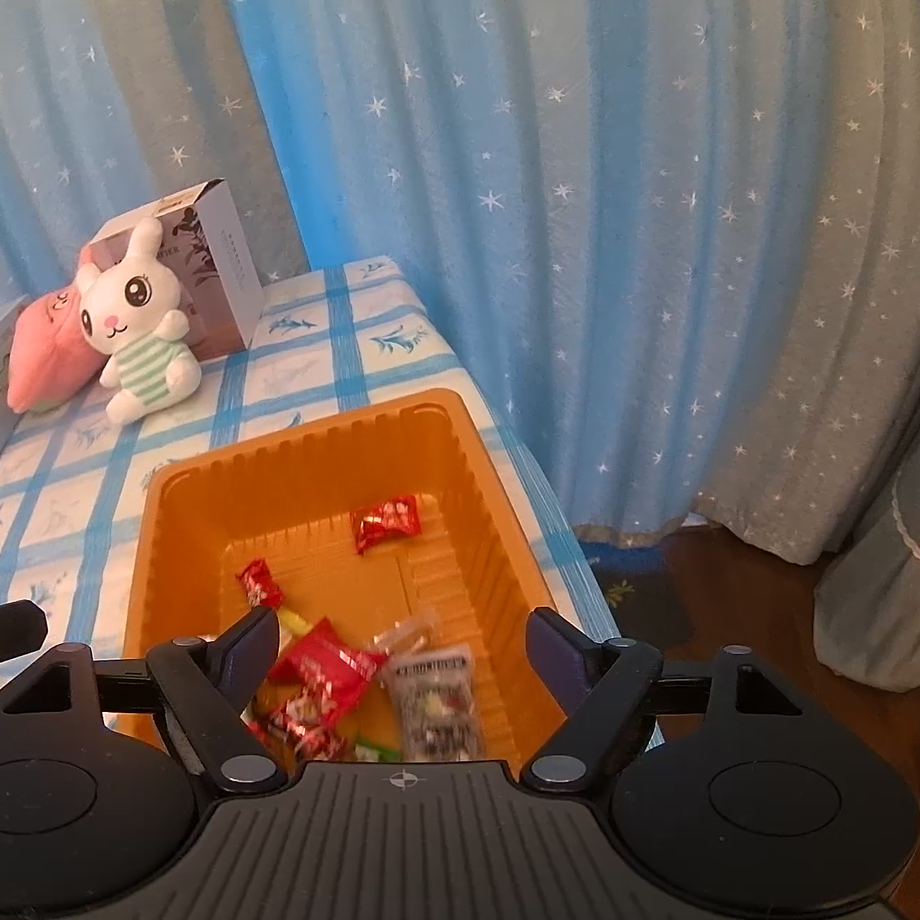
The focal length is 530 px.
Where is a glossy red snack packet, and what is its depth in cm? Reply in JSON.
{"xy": [390, 519], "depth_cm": 33.9}
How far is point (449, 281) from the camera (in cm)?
71.1
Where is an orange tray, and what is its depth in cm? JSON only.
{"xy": [276, 496], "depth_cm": 35.5}
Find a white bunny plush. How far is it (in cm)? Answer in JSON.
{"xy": [130, 318], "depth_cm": 43.9}
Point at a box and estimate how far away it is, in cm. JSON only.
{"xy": [205, 250], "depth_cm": 47.8}
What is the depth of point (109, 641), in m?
0.326
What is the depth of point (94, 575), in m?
0.370
